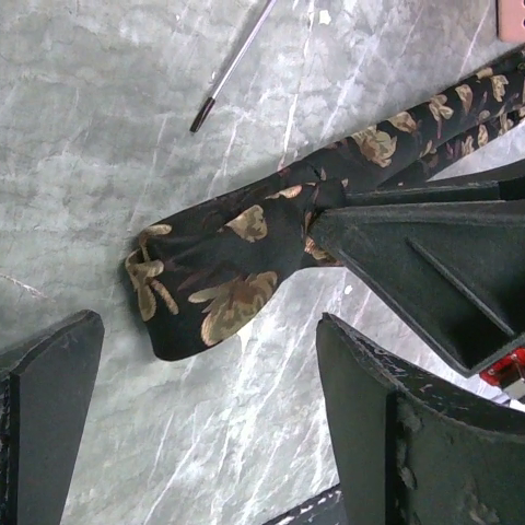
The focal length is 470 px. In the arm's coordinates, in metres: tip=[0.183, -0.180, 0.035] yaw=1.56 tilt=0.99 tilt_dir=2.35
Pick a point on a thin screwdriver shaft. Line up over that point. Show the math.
Thin screwdriver shaft: pixel (231, 70)
Going straight down, the gripper lands at: (189, 314)
Gap right in the image ≈ 0.036 m
Gap up in the image ≈ 0.080 m
Image right, in the arm's axes = (cos(yaw), sin(yaw)) = (cos(1.56), sin(1.56)) = (0.011, 1.000)
Image up, in the arm's axes = (-sin(yaw), cos(yaw)) = (-1.000, 0.011)
Move = gap right * image right + gap up * image up = 0.036 * (0.011, 1.000) + 0.080 * (-1.000, 0.011) = (-0.080, 0.037) m
Goal = tip + move = (0.183, -0.180) + (-0.080, 0.037) = (0.103, -0.143) m
Distance to move = sqrt((-0.080)^2 + 0.037^2) = 0.088 m
Lined up before the move (within 0.02 m)? 0.088 >= 0.02, so no
